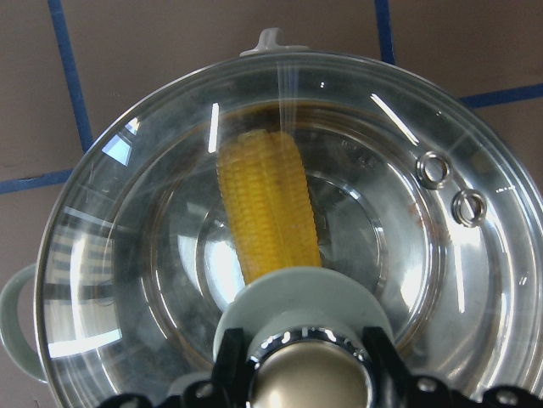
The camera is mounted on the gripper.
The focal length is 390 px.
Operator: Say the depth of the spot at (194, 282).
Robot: 11 in
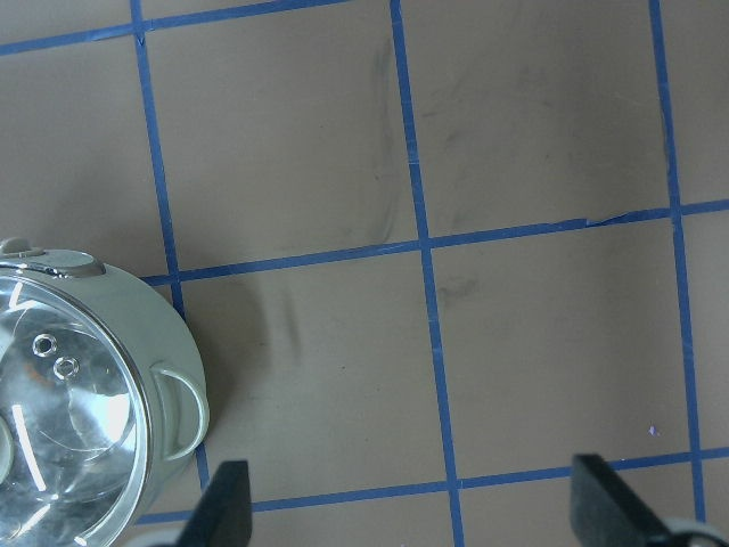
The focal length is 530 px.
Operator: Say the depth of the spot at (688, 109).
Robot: 19 in
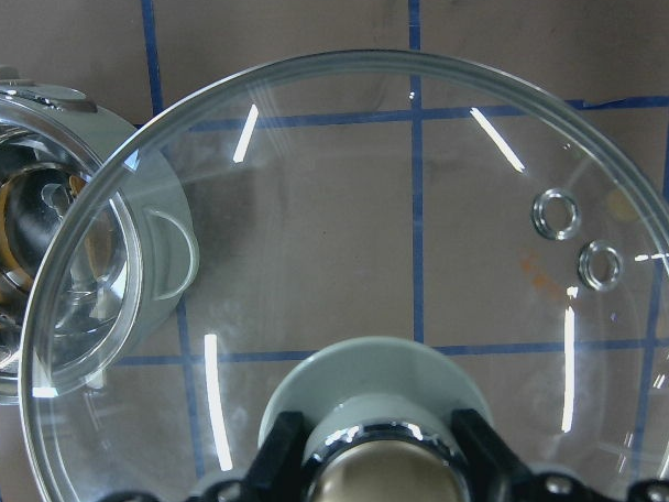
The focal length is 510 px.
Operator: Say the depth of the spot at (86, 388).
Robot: 8 in
